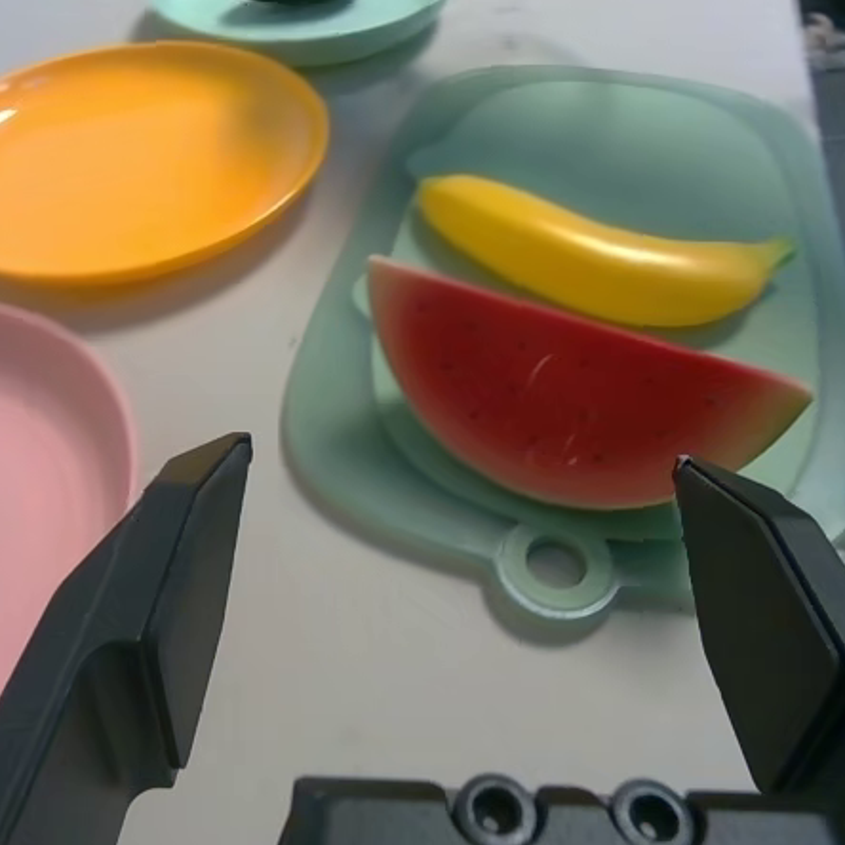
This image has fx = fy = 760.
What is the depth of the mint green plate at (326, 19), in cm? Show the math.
Actual size ≈ 16.6 cm
Opposite edges: (168, 19), (434, 19)
Apparent size = 434 - 168 = 266 px
Distance = focal length * actual size / apparent size = 760 * 16.6 / 266 = 47.4 cm
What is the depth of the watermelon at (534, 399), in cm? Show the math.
Actual size ≈ 10.7 cm
Opposite edges: (388, 356), (747, 463)
Apparent size = sqrt((747 - 388)^2 + (463 - 356)^2) = 375 px
Distance = focal length * actual size / apparent size = 760 * 10.7 / 375 = 21.7 cm
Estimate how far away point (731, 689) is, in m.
0.103
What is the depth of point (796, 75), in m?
0.436
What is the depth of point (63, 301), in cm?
32.5
